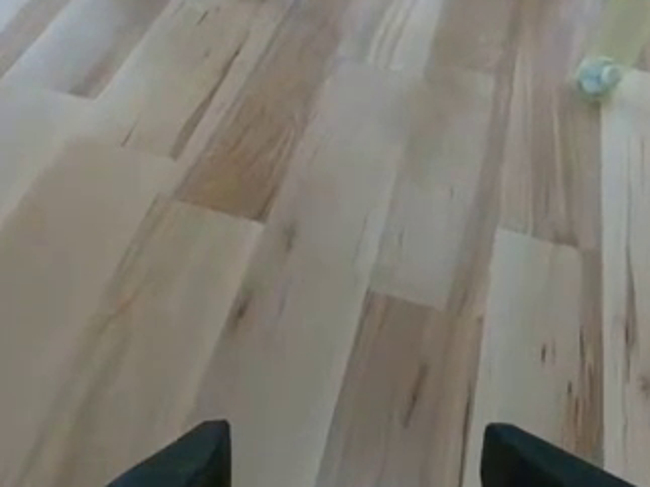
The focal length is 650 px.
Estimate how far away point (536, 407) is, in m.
0.217
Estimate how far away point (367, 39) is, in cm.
32.5
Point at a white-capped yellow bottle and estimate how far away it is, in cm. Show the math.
Pixel: (602, 61)
Edges: (601, 13), (648, 42)
Size in pixels = sqrt((648 - 601)^2 + (42 - 13)^2) = 55 px
True size ≈ 2.5 cm
Distance = focal length * true size / size in pixels = 650 * 2.5 / 55 = 29.5 cm
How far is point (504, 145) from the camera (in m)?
0.290
